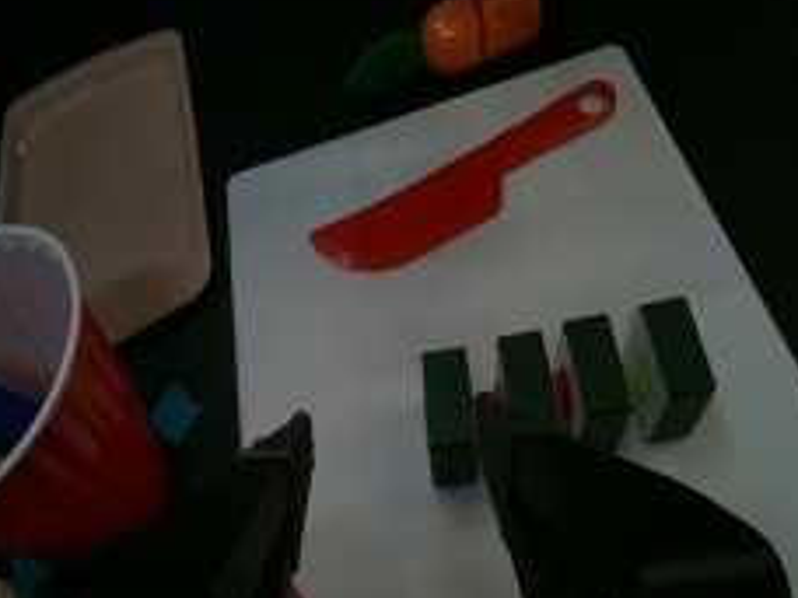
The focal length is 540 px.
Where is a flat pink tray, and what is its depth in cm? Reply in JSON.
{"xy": [92, 169], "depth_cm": 35.2}
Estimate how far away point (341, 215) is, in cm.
30.1
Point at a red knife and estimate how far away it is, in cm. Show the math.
Location: (449, 190)
Opposite edges: (337, 261), (613, 110)
Apparent size = √((613 − 337)² + (261 − 110)²) = 315 px
Actual size ≈ 16.6 cm
Distance from the camera = focal length × actual size ÷ apparent size = 540 × 16.6 ÷ 315 = 28.5 cm
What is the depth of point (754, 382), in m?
0.231
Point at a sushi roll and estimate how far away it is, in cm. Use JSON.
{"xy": [568, 389], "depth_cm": 21.6}
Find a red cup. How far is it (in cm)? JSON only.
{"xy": [22, 379], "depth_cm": 23.9}
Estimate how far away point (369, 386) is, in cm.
25.9
